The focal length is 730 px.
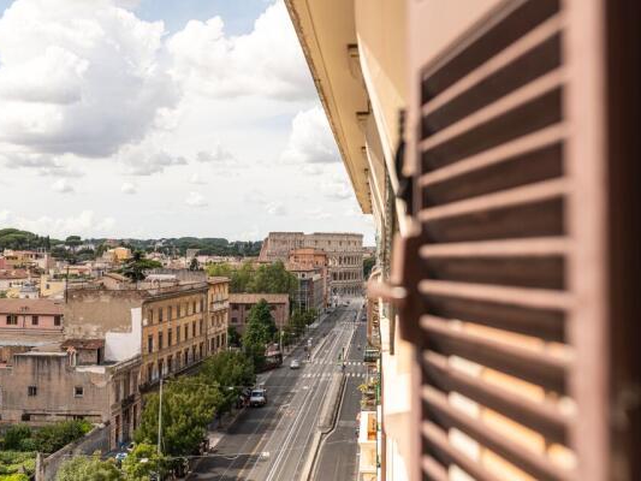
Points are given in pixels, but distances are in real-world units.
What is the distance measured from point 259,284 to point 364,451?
58.4 metres

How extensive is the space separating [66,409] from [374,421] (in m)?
19.0

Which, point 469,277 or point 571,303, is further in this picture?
point 469,277

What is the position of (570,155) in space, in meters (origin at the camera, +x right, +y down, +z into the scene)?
(0.36, -0.12, 1.05)

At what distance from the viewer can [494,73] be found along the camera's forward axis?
1421 millimetres

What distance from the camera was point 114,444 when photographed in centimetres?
2824

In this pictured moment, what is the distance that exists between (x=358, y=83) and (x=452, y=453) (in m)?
6.43

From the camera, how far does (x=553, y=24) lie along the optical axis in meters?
1.16

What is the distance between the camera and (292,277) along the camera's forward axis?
7104cm

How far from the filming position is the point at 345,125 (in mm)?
10066

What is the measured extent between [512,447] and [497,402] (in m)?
0.11

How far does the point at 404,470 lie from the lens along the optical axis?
12.7 feet

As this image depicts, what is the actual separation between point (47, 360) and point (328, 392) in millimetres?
18129

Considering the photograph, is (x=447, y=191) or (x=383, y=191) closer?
(x=447, y=191)

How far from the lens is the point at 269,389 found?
4404 centimetres

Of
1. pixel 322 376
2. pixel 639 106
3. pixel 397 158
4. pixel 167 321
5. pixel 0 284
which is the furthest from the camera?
pixel 0 284

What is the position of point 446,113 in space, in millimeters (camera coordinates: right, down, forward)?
(291, -293, 1676)

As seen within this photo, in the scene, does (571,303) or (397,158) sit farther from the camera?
(397,158)

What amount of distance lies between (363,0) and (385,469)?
4.96 meters

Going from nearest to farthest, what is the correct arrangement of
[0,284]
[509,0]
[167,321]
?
[509,0]
[167,321]
[0,284]

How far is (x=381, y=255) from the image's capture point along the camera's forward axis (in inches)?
367

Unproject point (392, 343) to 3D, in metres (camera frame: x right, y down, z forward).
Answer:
(0.53, 0.76, 5.33)

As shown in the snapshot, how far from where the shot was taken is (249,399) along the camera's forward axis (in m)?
39.6
